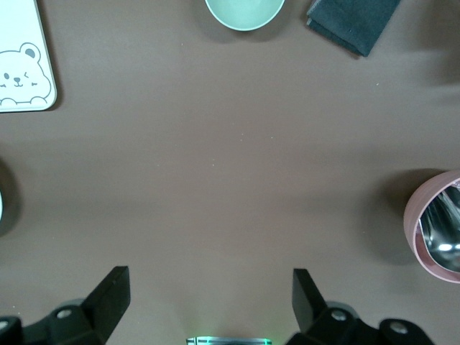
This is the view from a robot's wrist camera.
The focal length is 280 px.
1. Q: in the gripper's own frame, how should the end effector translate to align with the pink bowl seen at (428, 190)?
12.8 inches right, 0.0 inches up.
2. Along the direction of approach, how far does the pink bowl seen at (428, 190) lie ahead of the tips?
10.6 inches.
